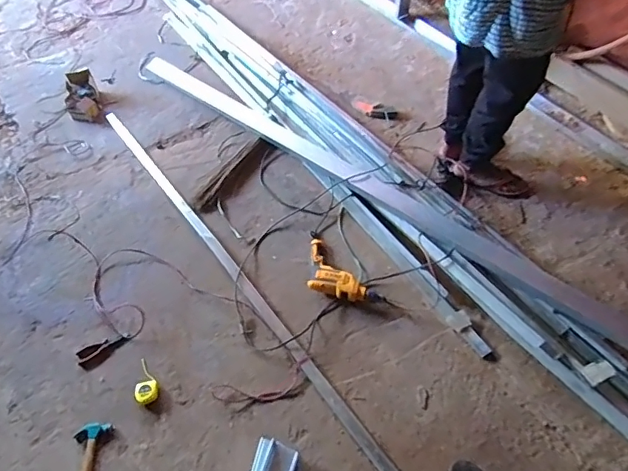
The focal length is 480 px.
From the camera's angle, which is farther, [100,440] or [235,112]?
[235,112]

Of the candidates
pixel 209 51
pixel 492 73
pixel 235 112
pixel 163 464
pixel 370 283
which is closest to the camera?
pixel 163 464

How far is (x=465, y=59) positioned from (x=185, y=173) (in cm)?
109.5

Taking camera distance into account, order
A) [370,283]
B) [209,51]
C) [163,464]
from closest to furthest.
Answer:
1. [163,464]
2. [370,283]
3. [209,51]

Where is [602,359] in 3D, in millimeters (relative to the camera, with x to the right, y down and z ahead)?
(760, 325, 1455)

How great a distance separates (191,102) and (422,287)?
127.6 cm

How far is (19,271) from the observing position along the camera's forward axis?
5.353ft

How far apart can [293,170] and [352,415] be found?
89.8cm

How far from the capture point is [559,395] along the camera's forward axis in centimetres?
146.2

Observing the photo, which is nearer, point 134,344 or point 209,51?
point 134,344

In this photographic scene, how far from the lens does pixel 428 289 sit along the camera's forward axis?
1.612 m

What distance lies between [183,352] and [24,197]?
3.265 feet

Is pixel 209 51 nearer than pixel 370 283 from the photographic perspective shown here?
No

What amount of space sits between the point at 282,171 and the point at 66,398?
1074 millimetres

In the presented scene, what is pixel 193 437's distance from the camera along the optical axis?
1.350 m

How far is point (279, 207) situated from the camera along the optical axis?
1817 millimetres

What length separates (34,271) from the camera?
163.4 cm

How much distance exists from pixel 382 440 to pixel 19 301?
1241mm

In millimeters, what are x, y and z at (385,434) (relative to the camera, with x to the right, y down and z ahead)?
(181, 532, 1397)

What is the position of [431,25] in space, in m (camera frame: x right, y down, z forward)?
(0.553, -1.014, 2.345)

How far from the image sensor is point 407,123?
1.981 m

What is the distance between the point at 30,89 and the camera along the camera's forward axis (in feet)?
7.228

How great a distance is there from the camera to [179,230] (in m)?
1.726
